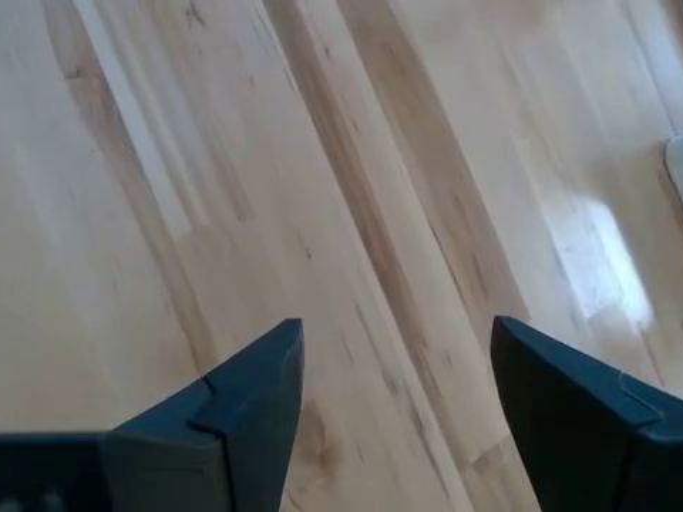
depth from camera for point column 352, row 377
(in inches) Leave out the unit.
9.1
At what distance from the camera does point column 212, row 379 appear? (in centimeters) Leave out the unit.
7.5
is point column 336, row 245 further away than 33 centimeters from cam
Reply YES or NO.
NO
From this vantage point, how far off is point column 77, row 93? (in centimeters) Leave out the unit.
20.7
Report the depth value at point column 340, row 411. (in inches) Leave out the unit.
8.9
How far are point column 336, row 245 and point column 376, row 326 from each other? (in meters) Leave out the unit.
0.047
